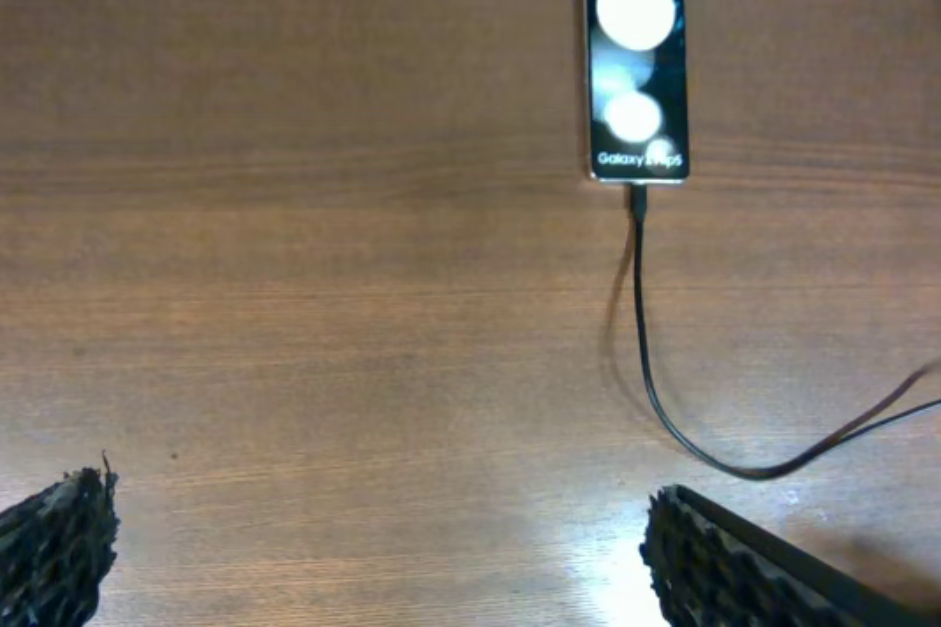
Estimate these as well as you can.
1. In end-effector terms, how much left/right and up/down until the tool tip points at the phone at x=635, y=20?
164mm to the right; 80mm up
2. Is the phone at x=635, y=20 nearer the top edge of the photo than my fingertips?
yes
